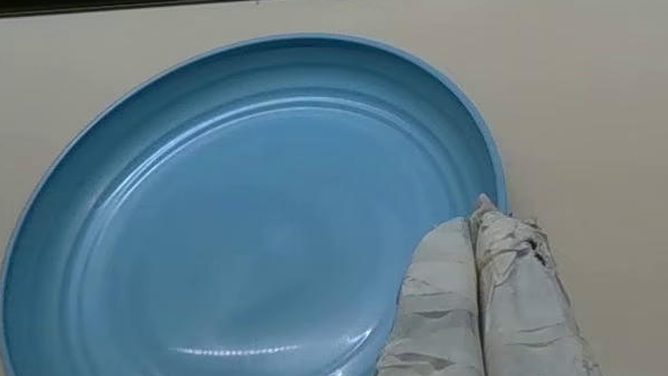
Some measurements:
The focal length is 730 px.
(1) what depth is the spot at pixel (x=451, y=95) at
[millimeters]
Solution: 287
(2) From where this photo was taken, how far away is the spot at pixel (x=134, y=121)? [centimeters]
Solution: 34
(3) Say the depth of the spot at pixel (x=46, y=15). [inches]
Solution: 17
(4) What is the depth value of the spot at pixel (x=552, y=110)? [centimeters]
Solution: 30
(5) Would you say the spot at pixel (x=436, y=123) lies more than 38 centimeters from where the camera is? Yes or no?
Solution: No.
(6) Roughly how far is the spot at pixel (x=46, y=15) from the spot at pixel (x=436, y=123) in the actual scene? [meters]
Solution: 0.26
